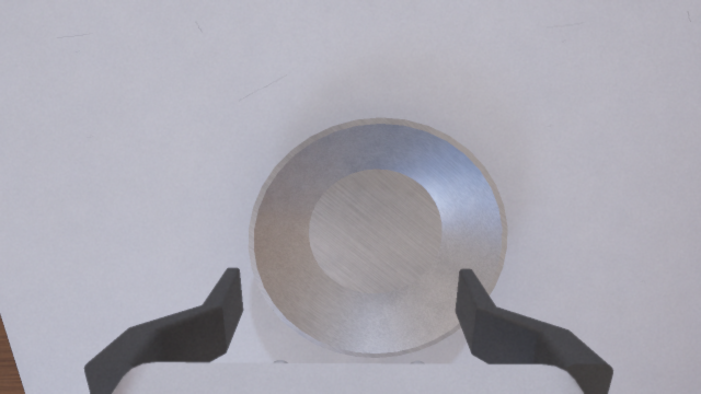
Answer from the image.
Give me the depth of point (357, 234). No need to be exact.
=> It's 0.26 m away.
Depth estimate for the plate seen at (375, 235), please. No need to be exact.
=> 0.26 m from the camera.
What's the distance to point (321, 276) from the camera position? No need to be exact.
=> The depth is 0.26 m.
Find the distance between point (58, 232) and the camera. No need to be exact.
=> About 0.26 m from the camera.
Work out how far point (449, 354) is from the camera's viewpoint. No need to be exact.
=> 0.29 m or so.
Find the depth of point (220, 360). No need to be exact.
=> It's roughly 0.29 m from the lens.
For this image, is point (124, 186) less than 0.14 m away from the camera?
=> no
